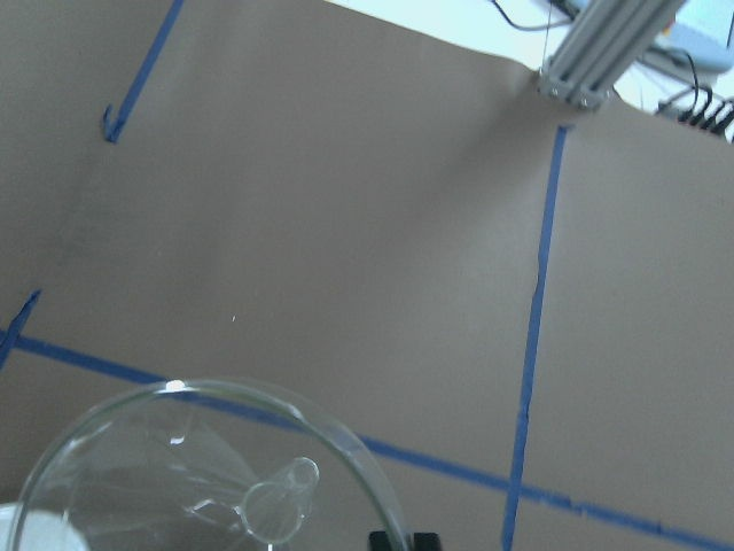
Report the depth value at the surface at column 489, row 106. Tell me briefly. -> 53.6cm from the camera.
What's the distance to the surface at column 658, row 378 from the camera position? Answer in a sentence. -> I'd estimate 47.2cm.
What's the length of the vector from the surface at column 489, row 106 to the surface at column 658, row 378? Tell me briefly. -> ~30.2cm
Give me the range from the camera to the surface at column 366, row 347. Tell me briefly. -> Looks like 43.6cm.
How far away does the surface at column 654, row 506 sit from the point where this was shot? Answer in a sentence. -> The depth is 43.4cm.
Depth estimate for the surface at column 237, row 101, please. Tell me briefly. -> 49.0cm or so.
